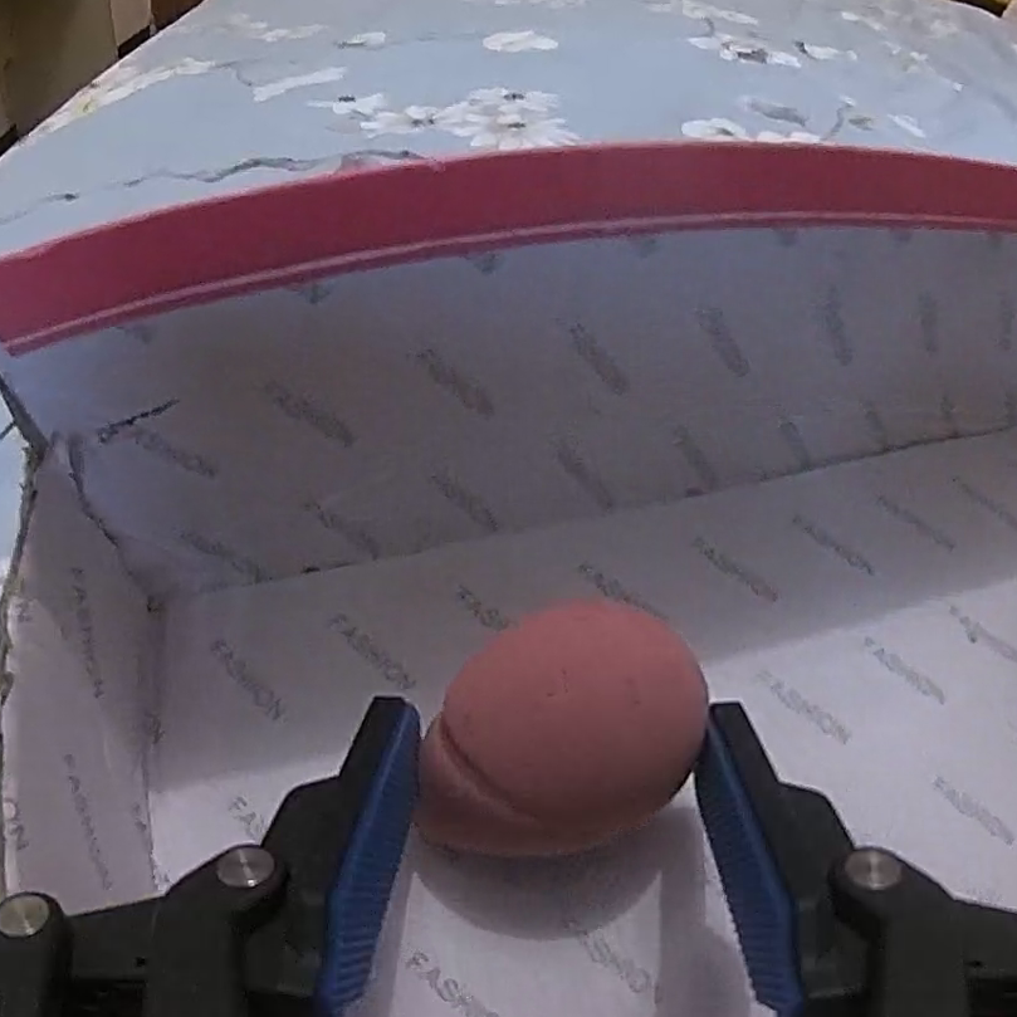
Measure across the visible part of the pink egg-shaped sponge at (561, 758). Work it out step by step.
Physical span ≈ 3.9 cm
Edge pixels: (552, 856), (577, 598)
Apparent span = √((577 − 552)² + (856 − 598)²) = 259 px
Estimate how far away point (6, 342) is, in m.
0.09
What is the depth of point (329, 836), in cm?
7.9
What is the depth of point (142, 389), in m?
0.11
